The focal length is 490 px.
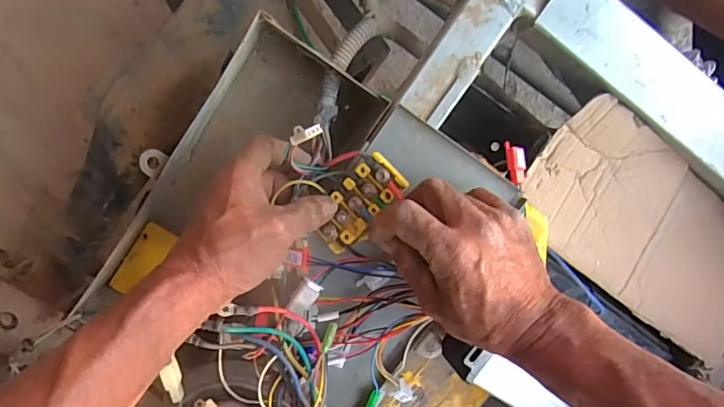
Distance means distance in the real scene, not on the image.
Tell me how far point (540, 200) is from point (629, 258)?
0.10m

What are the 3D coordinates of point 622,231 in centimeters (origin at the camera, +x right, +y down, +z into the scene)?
(22.9, 2.4, 43.4)

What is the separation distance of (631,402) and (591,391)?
21 mm

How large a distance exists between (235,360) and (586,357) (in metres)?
0.25

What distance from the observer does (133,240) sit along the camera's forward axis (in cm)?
48.1

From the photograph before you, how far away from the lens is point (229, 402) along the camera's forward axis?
0.39 meters

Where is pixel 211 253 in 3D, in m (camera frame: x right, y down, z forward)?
(-0.095, 0.032, 0.313)

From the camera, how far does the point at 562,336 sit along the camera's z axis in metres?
0.30

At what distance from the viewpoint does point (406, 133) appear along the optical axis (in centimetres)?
39.6

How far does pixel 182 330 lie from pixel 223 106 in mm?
235

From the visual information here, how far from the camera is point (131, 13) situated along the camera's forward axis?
36.73 inches

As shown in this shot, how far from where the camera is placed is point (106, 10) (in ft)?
3.04

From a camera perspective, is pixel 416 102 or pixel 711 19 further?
pixel 711 19

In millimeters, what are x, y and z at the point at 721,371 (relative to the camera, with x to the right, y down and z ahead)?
(337, 158, 463)

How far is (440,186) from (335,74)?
13.9 cm

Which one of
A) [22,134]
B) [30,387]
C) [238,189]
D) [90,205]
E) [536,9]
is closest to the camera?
[30,387]

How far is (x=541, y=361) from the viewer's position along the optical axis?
30.5cm

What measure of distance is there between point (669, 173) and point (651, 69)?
0.10m

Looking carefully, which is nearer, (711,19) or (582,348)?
(582,348)

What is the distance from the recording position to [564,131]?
1.391 ft

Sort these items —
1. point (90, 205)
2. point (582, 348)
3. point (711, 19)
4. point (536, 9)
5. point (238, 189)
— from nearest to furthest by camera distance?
1. point (582, 348)
2. point (238, 189)
3. point (536, 9)
4. point (711, 19)
5. point (90, 205)

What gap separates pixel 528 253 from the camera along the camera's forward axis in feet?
1.10
